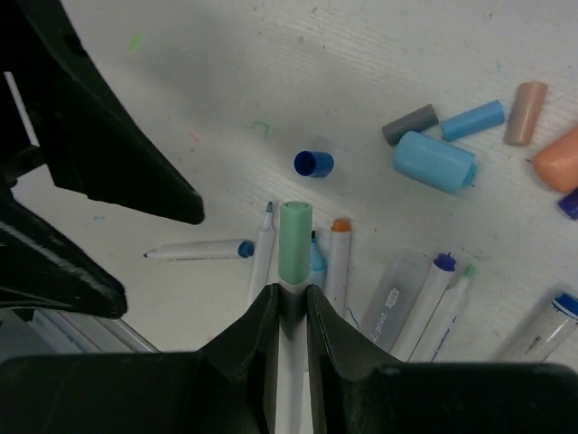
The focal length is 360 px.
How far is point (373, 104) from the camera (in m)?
0.216
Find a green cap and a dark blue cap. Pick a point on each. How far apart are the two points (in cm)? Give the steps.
Green cap: pixel (295, 212), depth ≈ 12.7 cm
Dark blue cap: pixel (316, 165), depth ≈ 20.7 cm
Difference across the image ≈ 3.2 cm
Depth difference = 20.7 − 12.7 = 8.0 cm
Distance = √(difference across the image² + depth difference²) = √(3.2² + 8.0²) = 8.6 cm
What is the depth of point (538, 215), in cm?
18.9
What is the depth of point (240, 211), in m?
0.268
